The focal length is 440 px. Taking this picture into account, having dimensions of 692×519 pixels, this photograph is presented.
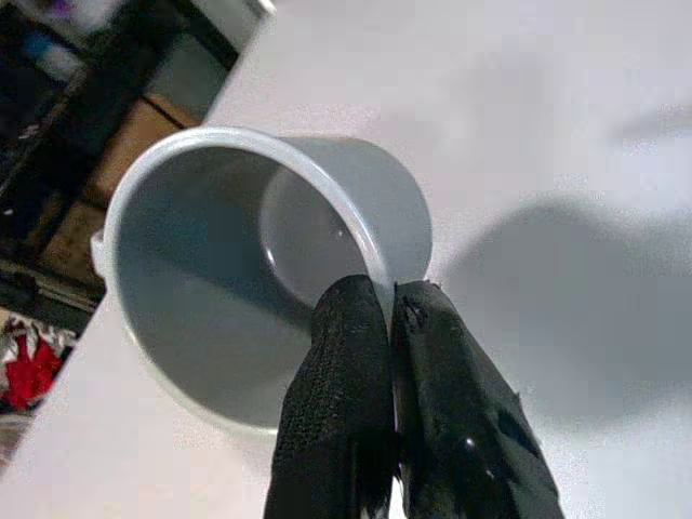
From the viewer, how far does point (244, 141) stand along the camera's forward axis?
92mm

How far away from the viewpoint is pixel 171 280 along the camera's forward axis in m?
0.14

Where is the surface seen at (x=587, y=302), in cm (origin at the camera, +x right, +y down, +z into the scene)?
(11.1, 2.0, 20.5)

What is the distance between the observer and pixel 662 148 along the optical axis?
0.700 feet

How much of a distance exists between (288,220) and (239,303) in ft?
0.12

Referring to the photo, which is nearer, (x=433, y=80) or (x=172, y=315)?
(x=172, y=315)

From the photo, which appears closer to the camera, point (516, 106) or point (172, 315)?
point (172, 315)

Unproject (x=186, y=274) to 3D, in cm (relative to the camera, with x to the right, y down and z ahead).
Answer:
(-5.3, 0.5, 14.5)

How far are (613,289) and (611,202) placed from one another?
45 millimetres

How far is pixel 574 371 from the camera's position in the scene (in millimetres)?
194

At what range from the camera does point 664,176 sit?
20.8 centimetres

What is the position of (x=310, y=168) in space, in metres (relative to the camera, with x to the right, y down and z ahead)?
(-0.008, -0.018, 0.088)

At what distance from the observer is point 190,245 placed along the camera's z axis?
0.473ft

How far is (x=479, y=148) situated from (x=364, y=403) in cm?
25.5

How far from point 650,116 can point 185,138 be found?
23.4 centimetres

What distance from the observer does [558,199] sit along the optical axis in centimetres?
23.5

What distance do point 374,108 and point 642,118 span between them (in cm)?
20.6

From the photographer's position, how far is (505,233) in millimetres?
247

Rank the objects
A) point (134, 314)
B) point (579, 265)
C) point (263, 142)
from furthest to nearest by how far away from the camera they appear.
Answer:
1. point (579, 265)
2. point (134, 314)
3. point (263, 142)

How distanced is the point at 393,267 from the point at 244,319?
8.5 cm

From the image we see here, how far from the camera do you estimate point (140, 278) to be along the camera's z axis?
12.6 cm

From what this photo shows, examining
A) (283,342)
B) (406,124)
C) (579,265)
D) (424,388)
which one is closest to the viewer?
(424,388)

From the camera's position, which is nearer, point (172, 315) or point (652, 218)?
point (172, 315)
